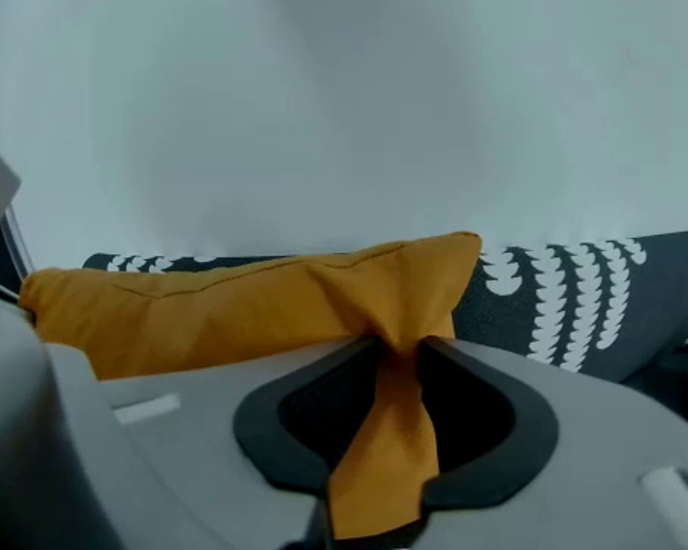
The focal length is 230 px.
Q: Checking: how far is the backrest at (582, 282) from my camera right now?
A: 8.5 in
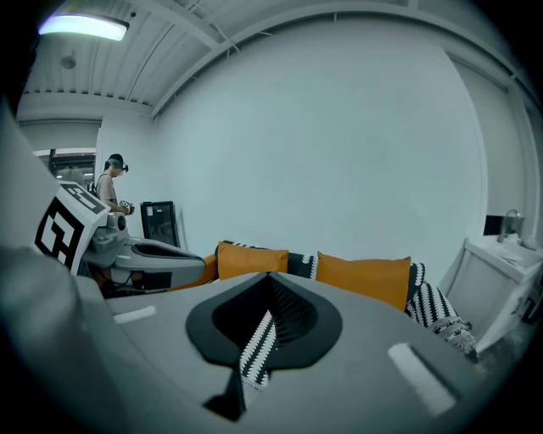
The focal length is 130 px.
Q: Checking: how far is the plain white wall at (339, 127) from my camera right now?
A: 23.9 in
